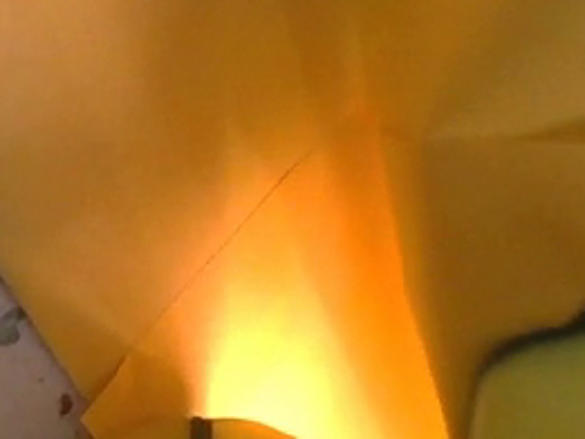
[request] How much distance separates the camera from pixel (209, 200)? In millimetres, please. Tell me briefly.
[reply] Measured from the camera, pixel (209, 200) is 84mm away.
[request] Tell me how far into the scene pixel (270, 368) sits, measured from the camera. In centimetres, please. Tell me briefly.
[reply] Pixel (270, 368) has a depth from the camera of 9.9cm.
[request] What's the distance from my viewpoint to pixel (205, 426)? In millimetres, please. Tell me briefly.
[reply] Along the camera's viewing axis, pixel (205, 426) is 87mm out.
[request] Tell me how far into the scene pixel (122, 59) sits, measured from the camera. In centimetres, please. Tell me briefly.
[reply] From the lens, pixel (122, 59) is about 7.1cm away.
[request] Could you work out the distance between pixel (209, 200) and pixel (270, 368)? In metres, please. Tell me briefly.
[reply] The straight-line distance between pixel (209, 200) and pixel (270, 368) is 0.024m.
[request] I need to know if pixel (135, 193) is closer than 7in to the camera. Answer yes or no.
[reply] Yes.
